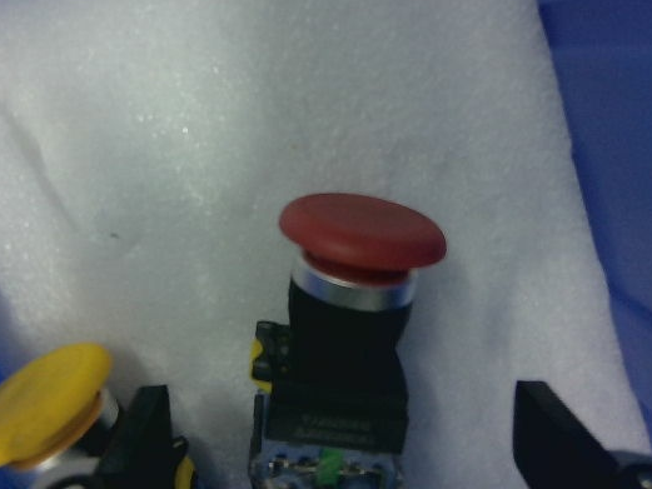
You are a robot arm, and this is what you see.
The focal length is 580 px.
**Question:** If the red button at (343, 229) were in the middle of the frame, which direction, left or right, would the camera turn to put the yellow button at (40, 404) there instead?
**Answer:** left

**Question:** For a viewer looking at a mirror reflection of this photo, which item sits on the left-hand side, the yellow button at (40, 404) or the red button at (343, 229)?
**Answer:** the red button

